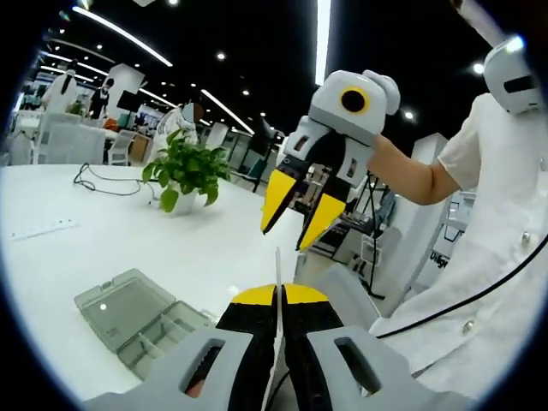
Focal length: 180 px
I want to know how far point (265, 141) is from the camera. Report lengths in metres.
2.10 m

Judging from the image, how far is point (265, 141) from point (307, 152) in metres?
2.08 m

Quick one: how much further out is point (268, 114) than point (139, 270) in metres?
4.37 m

Distance of point (331, 255) from the lens in metres?
2.92 m

How far does the camera sit from point (307, 152) in metres?
0.16 m

Am I right that point (217, 134) is closer to the camera than point (384, 329), or not? Yes or no?
no

Point (384, 329) is how far from point (268, 114) in metres?
5.27 m

